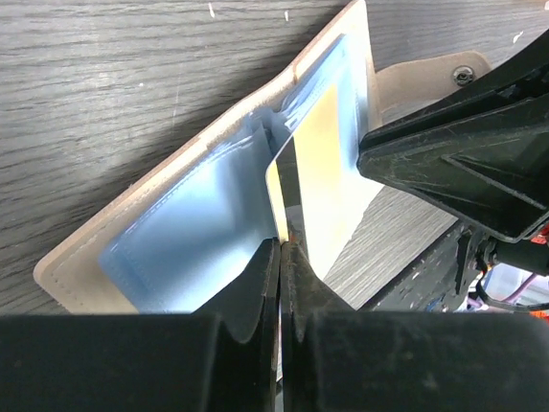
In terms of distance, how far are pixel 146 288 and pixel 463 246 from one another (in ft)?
1.134

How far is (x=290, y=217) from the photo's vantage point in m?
0.150

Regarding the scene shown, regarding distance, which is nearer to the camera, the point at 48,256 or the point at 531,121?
the point at 48,256

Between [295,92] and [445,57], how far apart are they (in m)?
0.080

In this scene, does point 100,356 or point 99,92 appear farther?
point 99,92

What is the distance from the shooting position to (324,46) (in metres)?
0.160

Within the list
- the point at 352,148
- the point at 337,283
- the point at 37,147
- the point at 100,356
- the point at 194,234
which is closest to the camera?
the point at 100,356

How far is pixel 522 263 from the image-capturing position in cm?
42.0

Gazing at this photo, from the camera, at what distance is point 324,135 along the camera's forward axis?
0.537 feet

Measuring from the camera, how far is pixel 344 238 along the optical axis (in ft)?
0.655

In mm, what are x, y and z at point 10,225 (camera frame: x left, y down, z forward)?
(65, 5, 102)

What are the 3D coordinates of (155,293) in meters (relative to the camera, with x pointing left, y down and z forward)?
(0.036, 0.026, 0.126)

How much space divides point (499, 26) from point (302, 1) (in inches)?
9.60

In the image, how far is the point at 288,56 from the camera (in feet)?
0.514

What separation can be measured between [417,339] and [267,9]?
13.6cm

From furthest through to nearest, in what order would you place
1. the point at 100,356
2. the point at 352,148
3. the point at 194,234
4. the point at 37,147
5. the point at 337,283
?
the point at 337,283 > the point at 352,148 > the point at 194,234 > the point at 37,147 > the point at 100,356

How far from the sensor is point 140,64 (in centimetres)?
11.5

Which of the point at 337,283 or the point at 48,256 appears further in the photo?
the point at 337,283

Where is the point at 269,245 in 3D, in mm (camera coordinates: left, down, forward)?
(1, 13, 137)

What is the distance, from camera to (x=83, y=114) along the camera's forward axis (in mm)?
108

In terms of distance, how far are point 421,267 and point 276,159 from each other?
0.232 m

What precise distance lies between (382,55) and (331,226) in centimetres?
9.1

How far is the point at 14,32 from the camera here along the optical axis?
0.092 m
